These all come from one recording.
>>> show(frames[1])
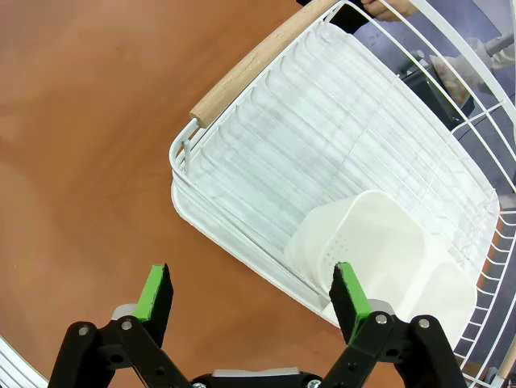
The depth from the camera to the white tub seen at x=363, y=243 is 17 cm.
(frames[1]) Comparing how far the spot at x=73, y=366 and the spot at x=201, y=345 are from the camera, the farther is the spot at x=201, y=345.
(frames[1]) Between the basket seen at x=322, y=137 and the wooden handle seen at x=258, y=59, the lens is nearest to the wooden handle.
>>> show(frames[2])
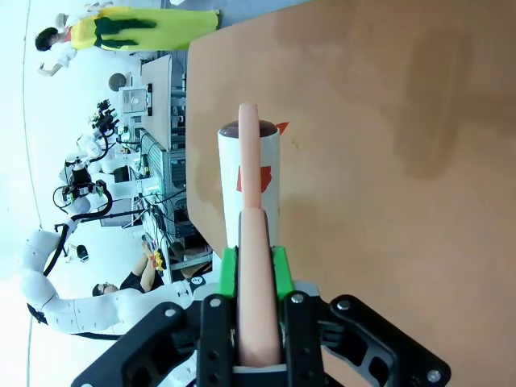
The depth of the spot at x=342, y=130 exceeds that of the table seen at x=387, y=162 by 5 cm.
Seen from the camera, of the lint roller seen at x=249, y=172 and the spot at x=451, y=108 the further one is the spot at x=451, y=108.
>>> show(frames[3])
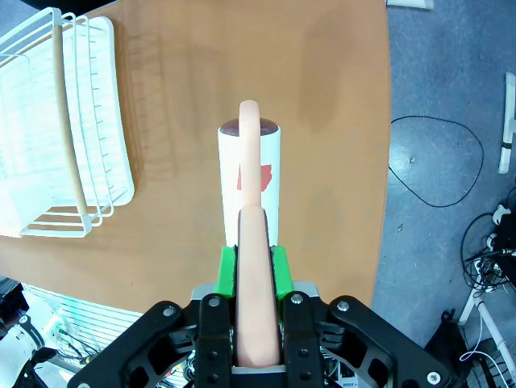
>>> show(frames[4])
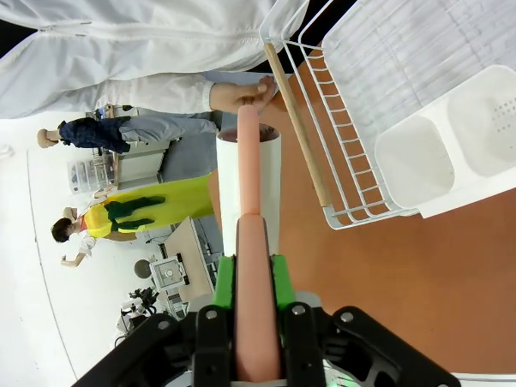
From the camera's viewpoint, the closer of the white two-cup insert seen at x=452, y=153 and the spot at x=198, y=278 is the white two-cup insert seen at x=452, y=153.
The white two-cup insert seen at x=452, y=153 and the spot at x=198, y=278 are 209 cm apart.
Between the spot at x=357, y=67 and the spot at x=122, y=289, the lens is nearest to the spot at x=357, y=67.
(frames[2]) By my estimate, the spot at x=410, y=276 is 29 cm from the camera.
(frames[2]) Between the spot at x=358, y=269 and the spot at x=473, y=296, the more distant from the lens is the spot at x=358, y=269.
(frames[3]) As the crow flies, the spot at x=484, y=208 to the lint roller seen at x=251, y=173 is 157 cm.
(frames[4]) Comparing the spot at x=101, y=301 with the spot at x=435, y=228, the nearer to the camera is the spot at x=435, y=228.
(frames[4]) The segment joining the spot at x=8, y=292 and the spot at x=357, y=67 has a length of 599 cm.
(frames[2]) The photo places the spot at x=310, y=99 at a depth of 40 cm.
